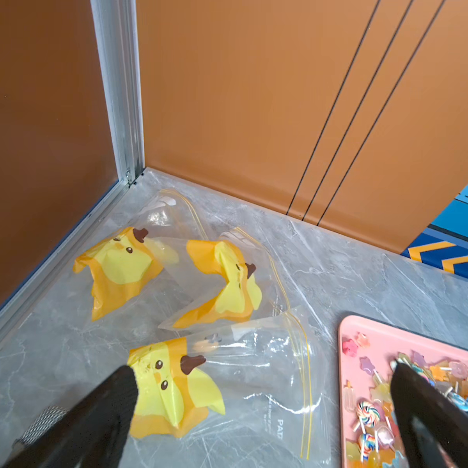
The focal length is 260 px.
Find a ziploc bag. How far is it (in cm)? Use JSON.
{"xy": [123, 264], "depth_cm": 28.2}
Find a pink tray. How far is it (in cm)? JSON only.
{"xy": [391, 340], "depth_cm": 41.7}
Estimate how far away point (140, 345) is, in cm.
31.9
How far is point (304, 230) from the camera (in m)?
0.532
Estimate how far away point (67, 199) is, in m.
0.404
